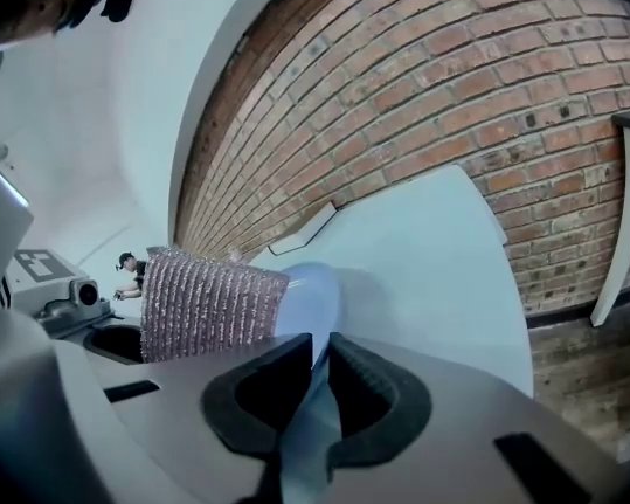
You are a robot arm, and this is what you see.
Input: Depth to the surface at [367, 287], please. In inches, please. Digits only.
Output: 7.8
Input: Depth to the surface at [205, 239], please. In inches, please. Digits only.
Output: 60.5
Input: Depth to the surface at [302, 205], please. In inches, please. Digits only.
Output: 27.5
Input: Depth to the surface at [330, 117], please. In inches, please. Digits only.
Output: 17.2
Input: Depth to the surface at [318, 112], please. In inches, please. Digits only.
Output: 17.5
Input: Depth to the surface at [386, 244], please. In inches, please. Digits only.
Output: 9.7
